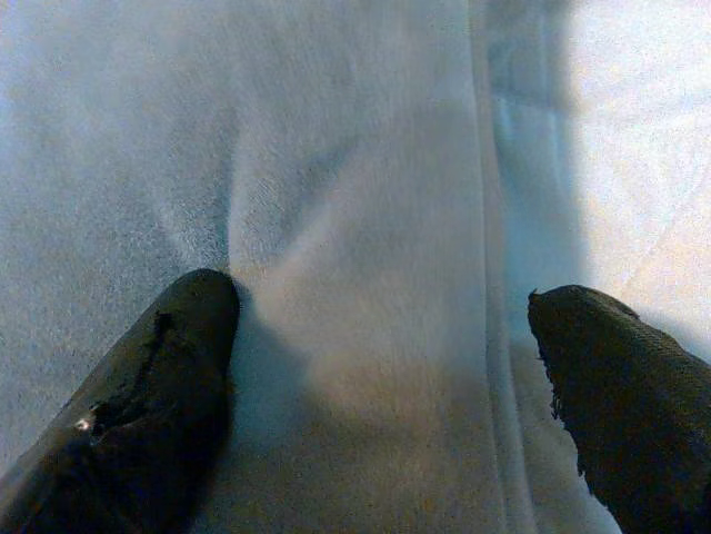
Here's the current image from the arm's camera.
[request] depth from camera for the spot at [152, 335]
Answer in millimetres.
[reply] Depth: 72 millimetres.
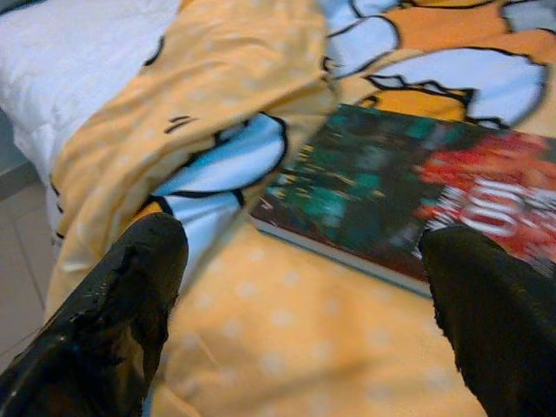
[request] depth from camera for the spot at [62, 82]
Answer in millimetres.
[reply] Depth: 568 millimetres.
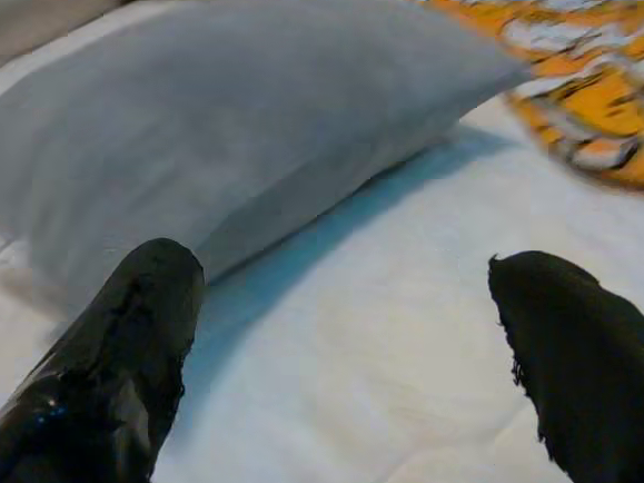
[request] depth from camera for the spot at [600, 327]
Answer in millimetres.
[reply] Depth: 70 millimetres.
